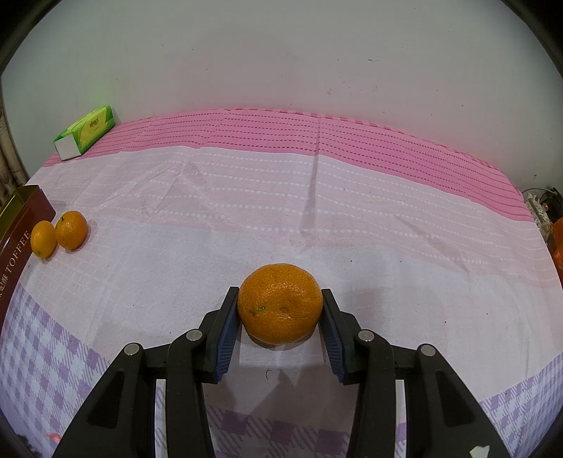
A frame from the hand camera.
- I'm about to grab the orange at (280,308). How wide is it? Round it. Reply in plain English.
- The true width of the orange at (280,308) is 0.04 m.
